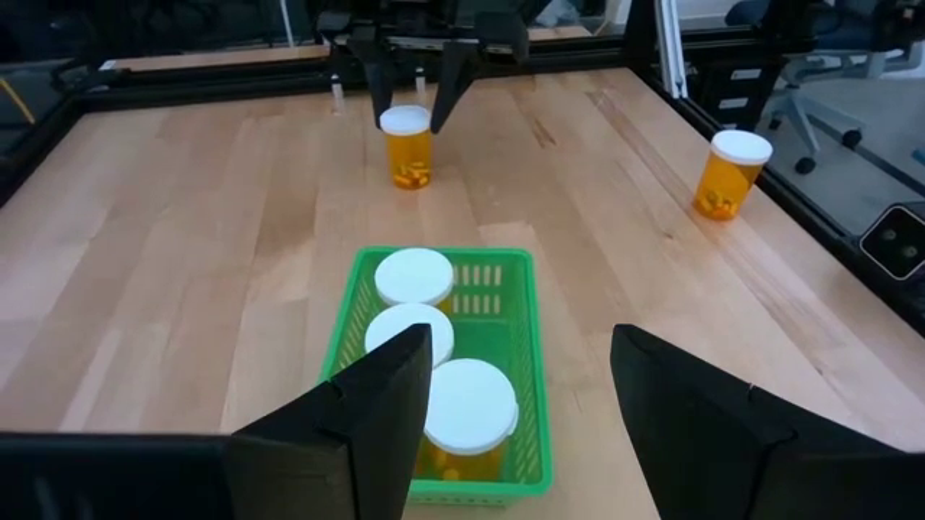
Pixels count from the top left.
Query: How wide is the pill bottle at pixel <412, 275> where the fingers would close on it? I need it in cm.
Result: 4.7 cm
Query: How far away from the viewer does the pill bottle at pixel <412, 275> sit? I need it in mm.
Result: 273 mm
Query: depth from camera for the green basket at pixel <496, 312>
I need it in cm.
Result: 33.2 cm
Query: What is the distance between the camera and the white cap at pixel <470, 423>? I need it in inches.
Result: 8.1 in
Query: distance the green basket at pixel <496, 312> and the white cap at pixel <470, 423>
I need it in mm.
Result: 133 mm
